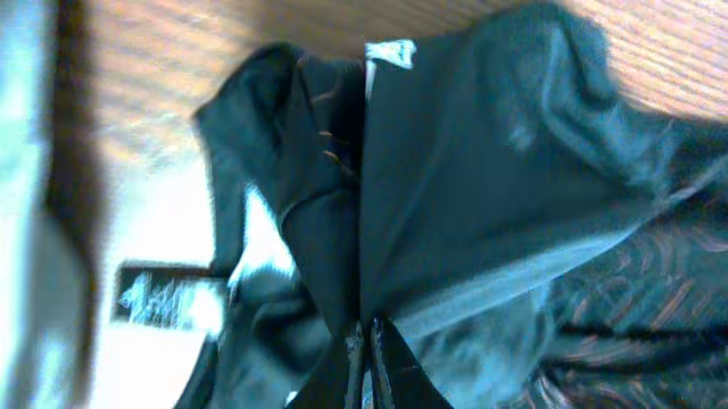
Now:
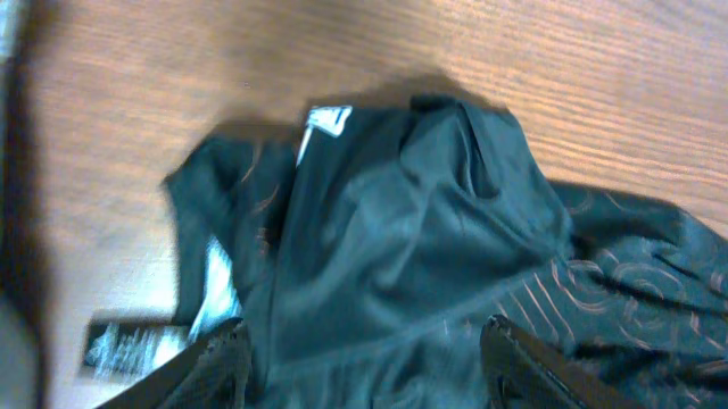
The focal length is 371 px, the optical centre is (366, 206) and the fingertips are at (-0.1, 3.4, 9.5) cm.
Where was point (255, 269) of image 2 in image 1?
[315, 216]
